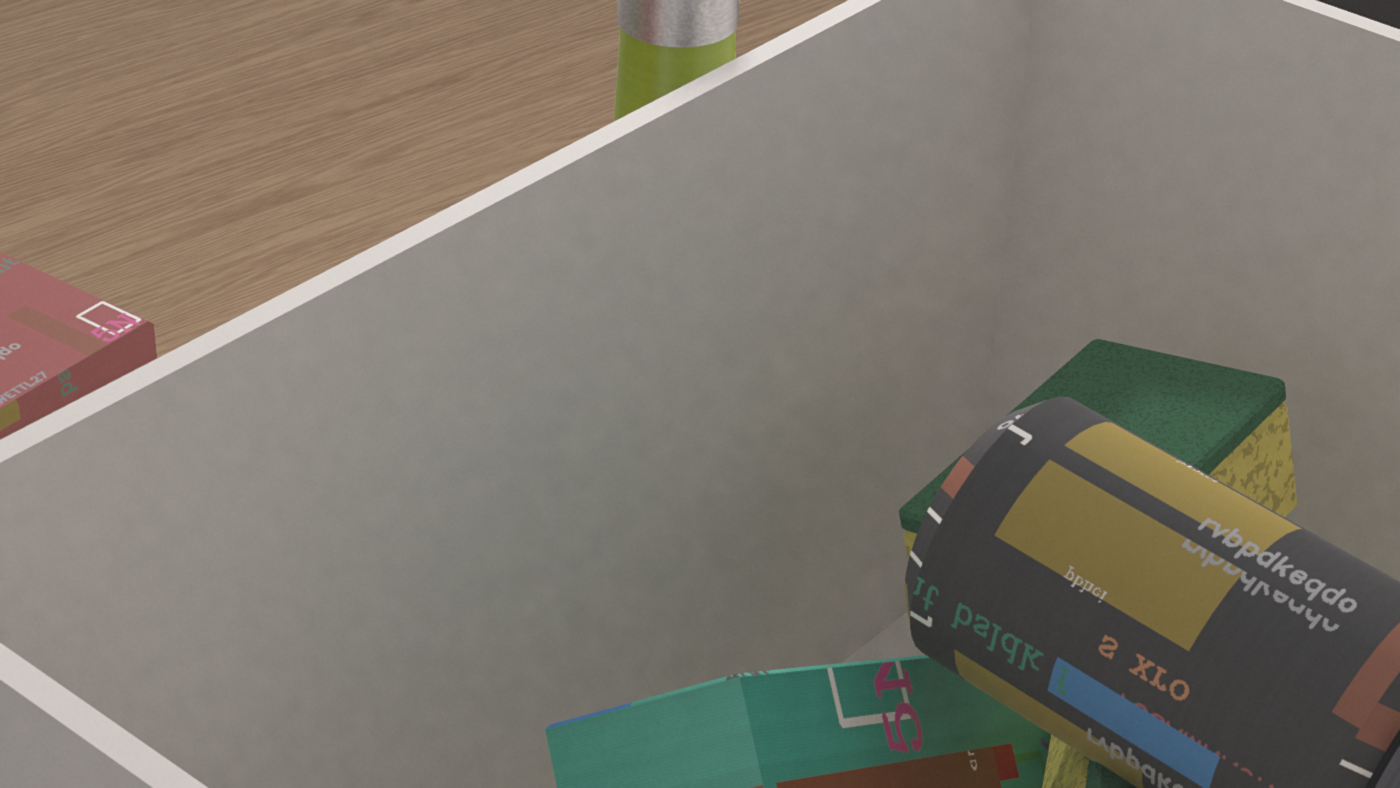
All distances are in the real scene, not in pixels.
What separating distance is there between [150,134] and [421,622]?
2.445m

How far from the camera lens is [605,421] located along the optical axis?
24.91 inches

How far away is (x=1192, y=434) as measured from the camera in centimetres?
64.7

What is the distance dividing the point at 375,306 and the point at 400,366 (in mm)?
19

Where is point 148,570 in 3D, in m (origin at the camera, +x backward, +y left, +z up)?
(-0.527, 0.110, -0.035)

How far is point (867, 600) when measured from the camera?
0.777m

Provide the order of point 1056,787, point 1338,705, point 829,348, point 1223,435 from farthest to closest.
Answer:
point 829,348 > point 1223,435 > point 1056,787 > point 1338,705

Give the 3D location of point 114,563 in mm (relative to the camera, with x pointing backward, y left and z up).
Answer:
(-518, 115, -33)

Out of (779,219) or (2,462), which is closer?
(2,462)

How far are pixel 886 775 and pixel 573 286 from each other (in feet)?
0.454

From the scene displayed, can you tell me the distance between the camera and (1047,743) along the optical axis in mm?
597

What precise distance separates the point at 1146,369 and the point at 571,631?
6.35 inches

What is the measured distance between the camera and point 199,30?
317.8cm

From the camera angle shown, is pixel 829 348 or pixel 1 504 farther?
pixel 829 348

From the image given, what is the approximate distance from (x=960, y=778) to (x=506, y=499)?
127 mm

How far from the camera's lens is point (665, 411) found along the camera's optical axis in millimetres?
652

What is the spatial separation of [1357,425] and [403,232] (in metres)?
0.281

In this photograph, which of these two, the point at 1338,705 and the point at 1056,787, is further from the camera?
the point at 1056,787

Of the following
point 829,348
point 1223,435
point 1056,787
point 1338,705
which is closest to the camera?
point 1338,705

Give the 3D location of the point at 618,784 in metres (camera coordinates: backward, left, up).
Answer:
(-0.514, 0.016, -0.076)

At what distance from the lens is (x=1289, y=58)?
667mm

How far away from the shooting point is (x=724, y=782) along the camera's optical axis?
501 mm

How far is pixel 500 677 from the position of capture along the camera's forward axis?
2.103 feet
